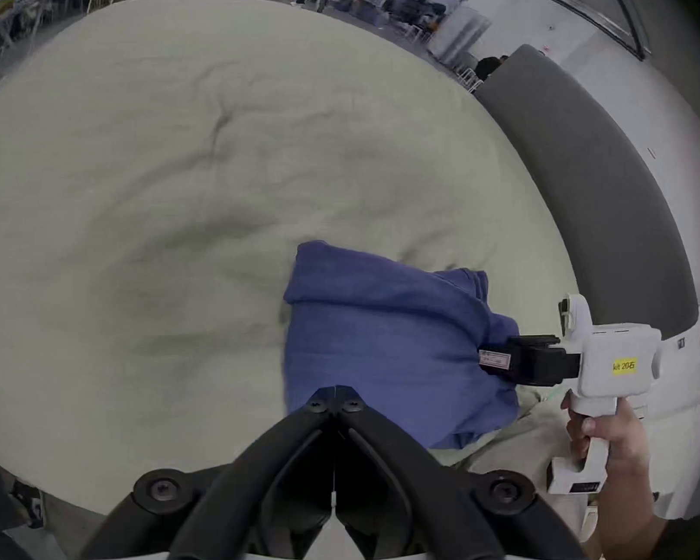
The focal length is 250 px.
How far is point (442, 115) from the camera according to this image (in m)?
0.529

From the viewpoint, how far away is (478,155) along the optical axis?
52.3 cm

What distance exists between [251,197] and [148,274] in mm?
110

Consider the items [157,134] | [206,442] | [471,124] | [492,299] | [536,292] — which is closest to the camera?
[206,442]

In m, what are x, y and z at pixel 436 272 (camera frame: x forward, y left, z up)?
(0.269, -0.098, 0.009)

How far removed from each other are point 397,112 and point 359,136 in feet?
0.572

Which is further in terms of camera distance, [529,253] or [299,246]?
[529,253]

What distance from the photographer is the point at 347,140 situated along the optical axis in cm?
29.3

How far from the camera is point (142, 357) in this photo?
0.395 ft

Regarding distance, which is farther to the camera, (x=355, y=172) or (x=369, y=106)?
(x=369, y=106)

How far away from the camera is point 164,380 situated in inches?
4.87

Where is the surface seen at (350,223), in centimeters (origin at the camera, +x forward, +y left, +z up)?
(24.2, -0.1, 5.6)

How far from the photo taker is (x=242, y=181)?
0.662 feet

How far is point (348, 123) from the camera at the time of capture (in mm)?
311

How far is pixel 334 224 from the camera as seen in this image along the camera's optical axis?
0.763ft

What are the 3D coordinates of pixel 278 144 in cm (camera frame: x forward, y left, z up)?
(23.7, 7.6, 14.9)

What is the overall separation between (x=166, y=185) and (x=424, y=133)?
1.457ft

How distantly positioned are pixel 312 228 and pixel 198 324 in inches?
5.03

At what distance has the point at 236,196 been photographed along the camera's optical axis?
0.638ft

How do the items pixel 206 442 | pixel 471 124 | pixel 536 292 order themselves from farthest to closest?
pixel 471 124 → pixel 536 292 → pixel 206 442

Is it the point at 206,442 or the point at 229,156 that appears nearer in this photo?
the point at 206,442

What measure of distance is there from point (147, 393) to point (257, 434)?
8.2cm

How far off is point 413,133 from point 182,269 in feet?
1.394
